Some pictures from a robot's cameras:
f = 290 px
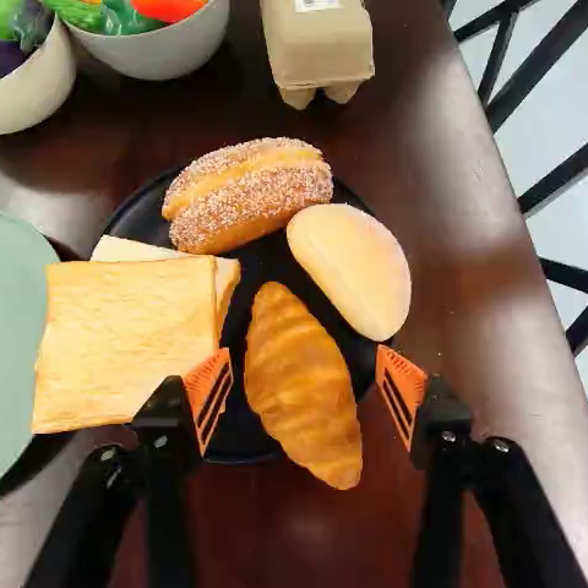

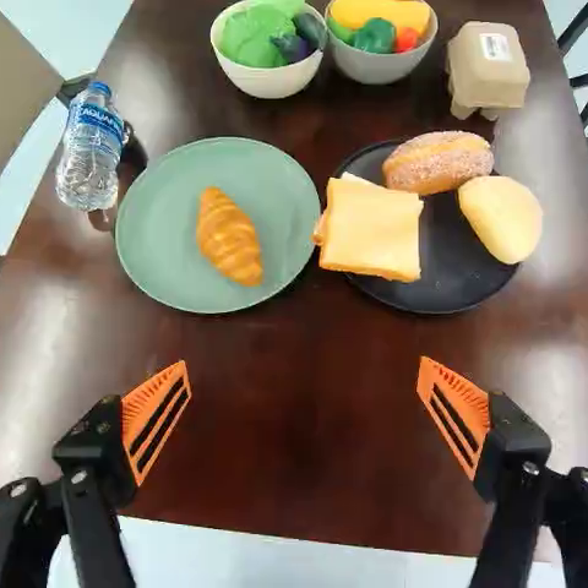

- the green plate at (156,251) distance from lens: 36.8 cm
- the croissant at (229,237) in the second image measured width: 6.7 cm
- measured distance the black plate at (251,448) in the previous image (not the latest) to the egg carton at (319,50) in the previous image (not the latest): 32.9 cm
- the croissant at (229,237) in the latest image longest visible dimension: 11.0 cm
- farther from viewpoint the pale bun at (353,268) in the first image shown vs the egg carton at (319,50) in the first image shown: the egg carton
